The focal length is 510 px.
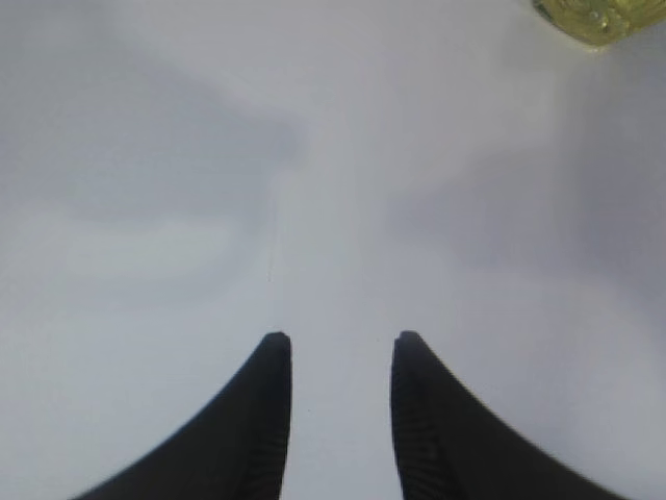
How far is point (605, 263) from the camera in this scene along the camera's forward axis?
0.955 ft

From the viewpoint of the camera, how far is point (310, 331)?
0.269 meters

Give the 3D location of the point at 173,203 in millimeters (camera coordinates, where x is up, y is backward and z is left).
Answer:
(15, -256, 80)

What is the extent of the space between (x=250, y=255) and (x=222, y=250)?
1.4cm

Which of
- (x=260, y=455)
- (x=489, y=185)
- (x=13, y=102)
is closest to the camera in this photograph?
(x=260, y=455)

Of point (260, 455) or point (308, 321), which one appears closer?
point (260, 455)

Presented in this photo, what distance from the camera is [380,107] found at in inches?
10.56

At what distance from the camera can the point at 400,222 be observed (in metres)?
0.273

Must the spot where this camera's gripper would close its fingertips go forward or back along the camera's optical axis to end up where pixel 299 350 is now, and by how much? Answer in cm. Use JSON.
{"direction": "forward", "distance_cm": 14.8}

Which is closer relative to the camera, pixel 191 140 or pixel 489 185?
pixel 191 140

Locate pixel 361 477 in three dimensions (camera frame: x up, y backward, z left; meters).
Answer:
(-0.131, -0.277, -0.015)

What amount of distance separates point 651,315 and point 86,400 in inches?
12.18

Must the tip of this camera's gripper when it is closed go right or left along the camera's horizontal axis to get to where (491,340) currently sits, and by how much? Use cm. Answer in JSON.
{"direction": "right", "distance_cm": 8.5}

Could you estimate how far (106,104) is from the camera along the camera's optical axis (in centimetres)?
24.9

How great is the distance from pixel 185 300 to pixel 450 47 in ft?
0.624

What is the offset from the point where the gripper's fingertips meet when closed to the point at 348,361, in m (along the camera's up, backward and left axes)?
(-0.037, -0.152, -0.006)

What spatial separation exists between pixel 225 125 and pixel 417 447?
20.2 centimetres

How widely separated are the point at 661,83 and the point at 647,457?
21.5 centimetres

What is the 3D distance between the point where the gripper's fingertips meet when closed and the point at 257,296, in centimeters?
14.9

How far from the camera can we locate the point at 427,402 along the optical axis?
86 mm

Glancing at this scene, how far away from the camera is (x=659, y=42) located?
28.9 centimetres

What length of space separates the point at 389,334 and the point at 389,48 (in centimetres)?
15.1

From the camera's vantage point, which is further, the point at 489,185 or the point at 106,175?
the point at 489,185

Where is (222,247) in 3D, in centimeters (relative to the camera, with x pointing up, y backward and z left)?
(-0.7, -26.0, 5.6)

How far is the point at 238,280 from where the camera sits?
0.861 feet

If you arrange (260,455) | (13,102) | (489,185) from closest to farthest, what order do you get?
(260,455), (13,102), (489,185)

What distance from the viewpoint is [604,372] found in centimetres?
29.4
